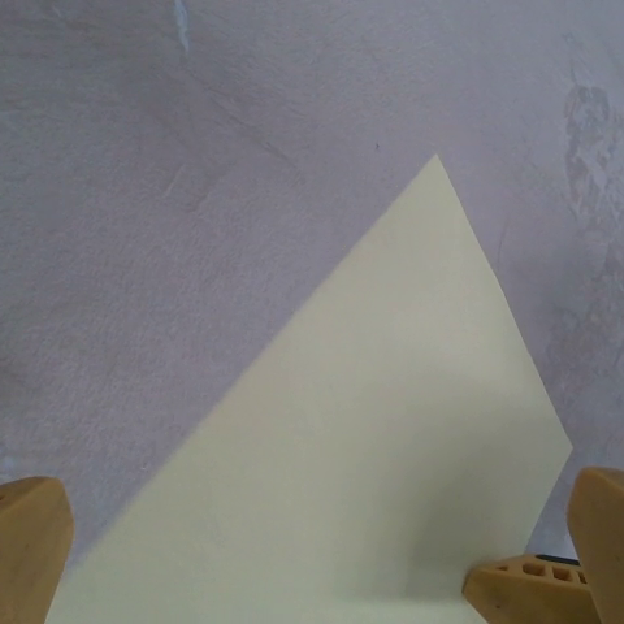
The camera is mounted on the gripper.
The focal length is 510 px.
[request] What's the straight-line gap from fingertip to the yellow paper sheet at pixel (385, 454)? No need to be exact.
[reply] About 4 inches
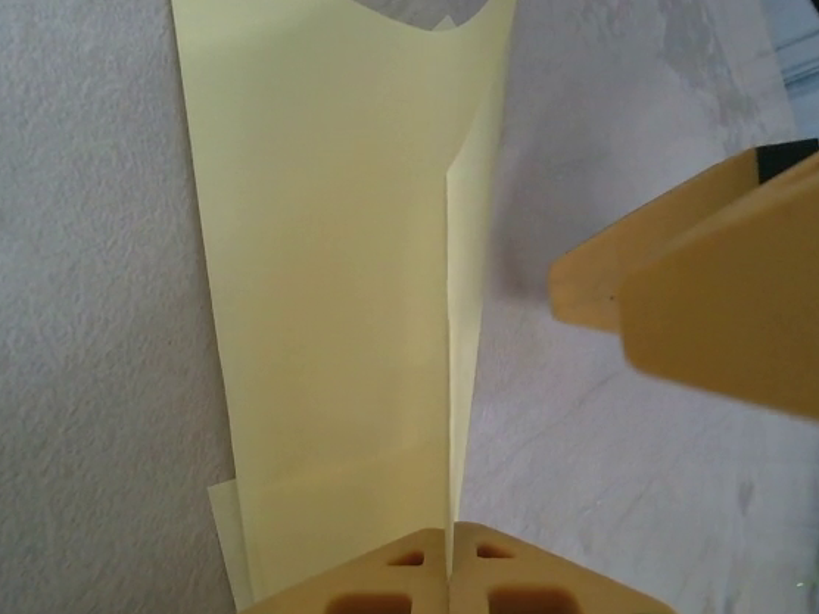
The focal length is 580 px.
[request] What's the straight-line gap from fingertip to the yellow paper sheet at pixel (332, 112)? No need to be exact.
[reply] About 4 inches
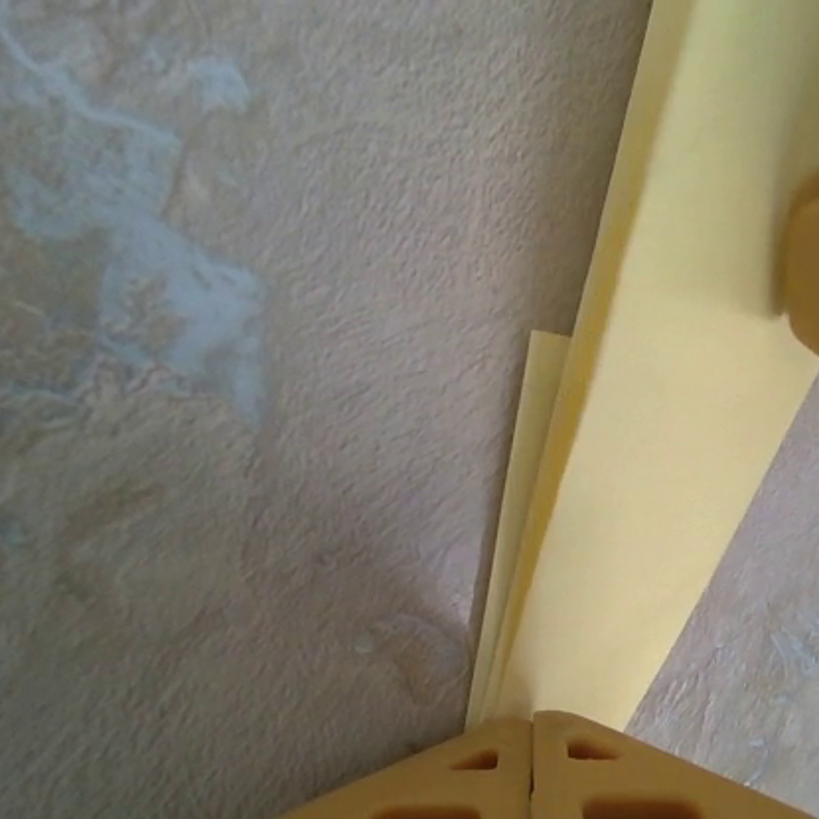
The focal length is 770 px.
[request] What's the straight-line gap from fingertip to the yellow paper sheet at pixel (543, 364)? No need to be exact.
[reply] About 2 inches
